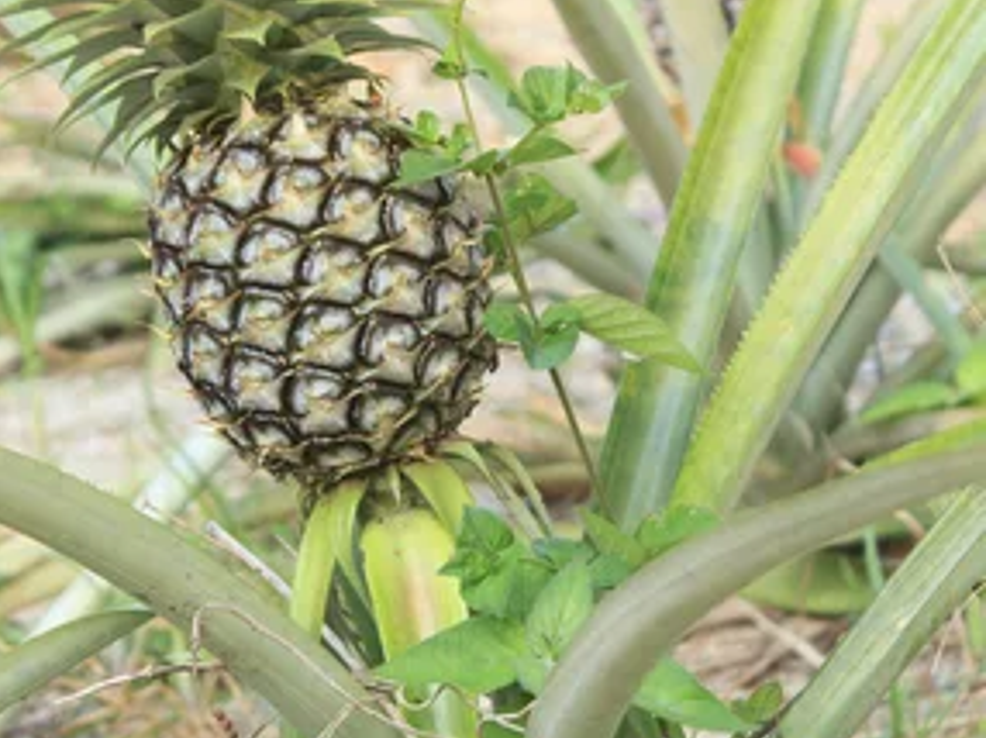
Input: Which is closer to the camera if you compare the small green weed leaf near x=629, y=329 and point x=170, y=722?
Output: the small green weed leaf near x=629, y=329
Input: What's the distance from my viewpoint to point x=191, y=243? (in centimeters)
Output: 112.3 centimetres
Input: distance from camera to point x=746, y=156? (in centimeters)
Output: 122.7 centimetres
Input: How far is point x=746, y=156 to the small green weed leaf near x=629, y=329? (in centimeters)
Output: 13.5 centimetres
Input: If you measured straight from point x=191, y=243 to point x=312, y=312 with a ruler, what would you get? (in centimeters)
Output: 4.6 centimetres
